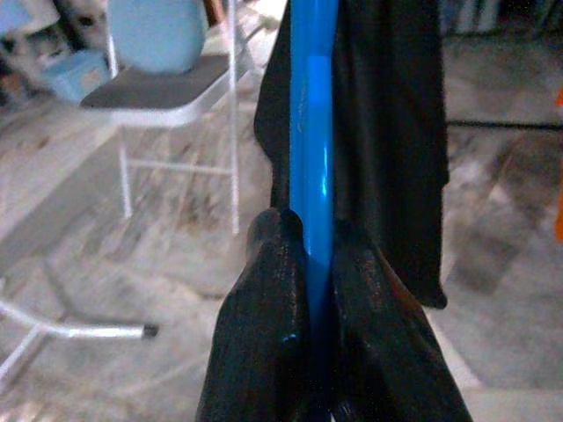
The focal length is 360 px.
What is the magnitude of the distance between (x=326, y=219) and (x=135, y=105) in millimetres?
900

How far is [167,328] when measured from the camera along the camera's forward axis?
86.6cm

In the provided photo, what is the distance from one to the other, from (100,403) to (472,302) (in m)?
0.853

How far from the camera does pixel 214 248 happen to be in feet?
3.330

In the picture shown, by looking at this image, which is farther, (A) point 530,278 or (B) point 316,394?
(A) point 530,278

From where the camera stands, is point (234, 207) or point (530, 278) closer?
point (530, 278)

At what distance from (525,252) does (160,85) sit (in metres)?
1.004

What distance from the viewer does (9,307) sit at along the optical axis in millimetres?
737

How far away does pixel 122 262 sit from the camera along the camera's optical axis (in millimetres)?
1036

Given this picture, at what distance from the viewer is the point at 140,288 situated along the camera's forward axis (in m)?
0.960

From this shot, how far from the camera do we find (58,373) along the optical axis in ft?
2.727

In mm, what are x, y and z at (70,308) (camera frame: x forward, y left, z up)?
(952, 574, -263)

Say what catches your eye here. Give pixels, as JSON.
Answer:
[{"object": "blue hanger bar", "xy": [312, 131]}]

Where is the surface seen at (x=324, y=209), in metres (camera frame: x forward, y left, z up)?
(0.074, -0.008, 0.000)

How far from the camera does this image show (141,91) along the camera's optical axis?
90.4 cm

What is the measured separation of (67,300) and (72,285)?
0.160 ft

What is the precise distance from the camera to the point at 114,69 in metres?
1.028

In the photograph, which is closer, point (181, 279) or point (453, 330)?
point (453, 330)
